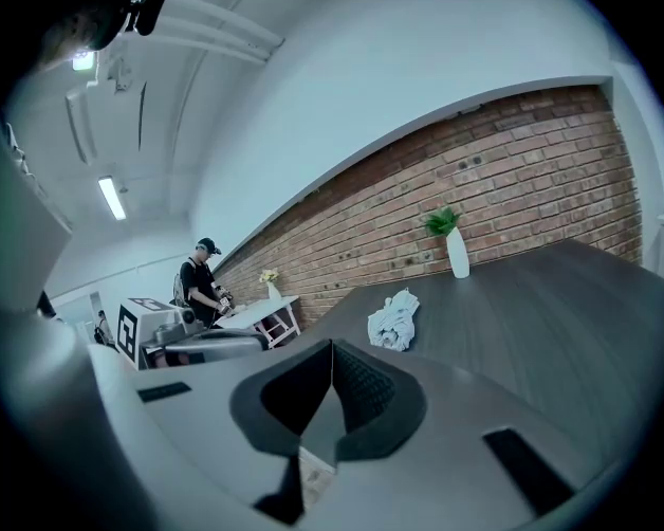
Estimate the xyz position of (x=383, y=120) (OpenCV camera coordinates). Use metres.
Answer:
(0.224, -0.633, 0.528)

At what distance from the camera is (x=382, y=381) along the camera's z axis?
2.53 inches

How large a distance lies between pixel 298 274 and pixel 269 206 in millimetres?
585

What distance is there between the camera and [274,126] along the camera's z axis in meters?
0.860

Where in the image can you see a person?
(201, 280)

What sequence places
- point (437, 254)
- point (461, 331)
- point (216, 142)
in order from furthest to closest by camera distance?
point (216, 142)
point (437, 254)
point (461, 331)

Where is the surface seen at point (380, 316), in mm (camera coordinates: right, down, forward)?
(124, 133, 392)

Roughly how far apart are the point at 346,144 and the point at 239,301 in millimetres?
2688

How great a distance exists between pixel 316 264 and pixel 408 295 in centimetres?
78.9

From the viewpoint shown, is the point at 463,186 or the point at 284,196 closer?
the point at 463,186

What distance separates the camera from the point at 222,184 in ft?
4.872

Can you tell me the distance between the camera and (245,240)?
1.518 meters

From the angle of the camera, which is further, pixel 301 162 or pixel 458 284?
pixel 301 162

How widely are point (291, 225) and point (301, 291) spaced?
0.558 meters

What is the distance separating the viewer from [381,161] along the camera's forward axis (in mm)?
713

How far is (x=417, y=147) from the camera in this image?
59.5cm

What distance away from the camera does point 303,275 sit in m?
1.279

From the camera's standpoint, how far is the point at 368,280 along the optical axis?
37.66 inches
